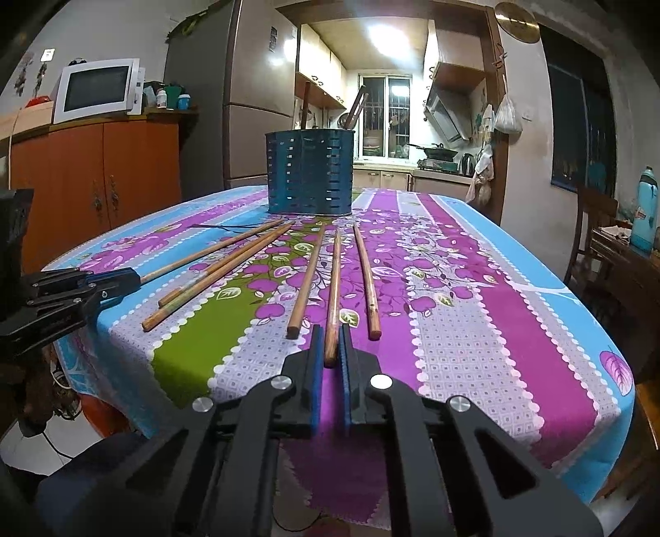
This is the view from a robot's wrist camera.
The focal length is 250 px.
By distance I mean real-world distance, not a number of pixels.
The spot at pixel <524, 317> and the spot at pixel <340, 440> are 157mm apart.
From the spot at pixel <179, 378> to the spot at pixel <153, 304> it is 85mm.
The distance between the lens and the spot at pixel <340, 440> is 83mm.
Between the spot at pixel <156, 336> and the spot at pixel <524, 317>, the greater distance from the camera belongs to the spot at pixel <524, 317>.
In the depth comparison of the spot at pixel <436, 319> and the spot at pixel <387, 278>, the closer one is the spot at pixel <436, 319>.
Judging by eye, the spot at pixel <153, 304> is 157mm from the camera.
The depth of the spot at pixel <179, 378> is 103mm.
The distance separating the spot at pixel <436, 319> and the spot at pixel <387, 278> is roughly 62mm.
